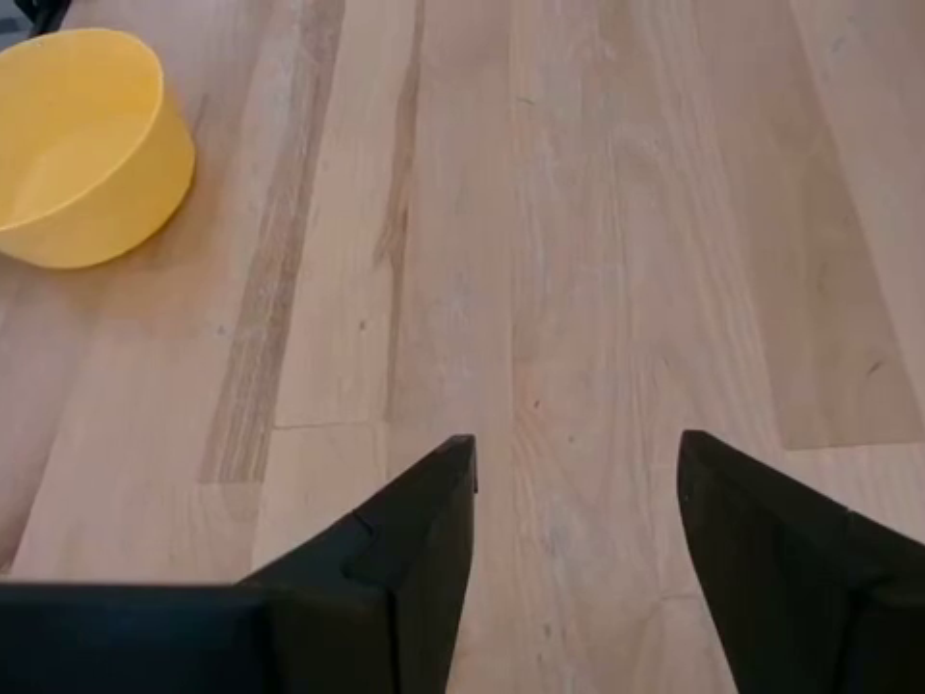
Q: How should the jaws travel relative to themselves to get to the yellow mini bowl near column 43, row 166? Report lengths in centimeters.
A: 25.1cm left, 3.3cm up and 23.4cm forward to get there.
